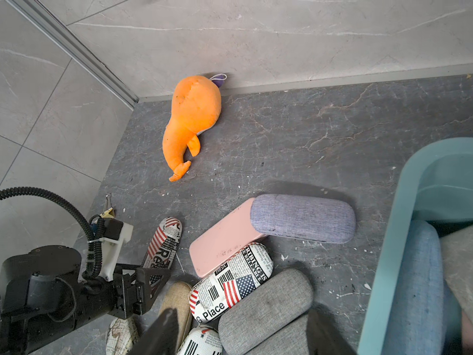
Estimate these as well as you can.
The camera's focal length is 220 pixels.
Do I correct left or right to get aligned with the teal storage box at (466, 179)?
Right
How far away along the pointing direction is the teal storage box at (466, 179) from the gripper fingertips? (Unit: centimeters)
11.2 cm
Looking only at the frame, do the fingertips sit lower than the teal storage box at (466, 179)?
Yes
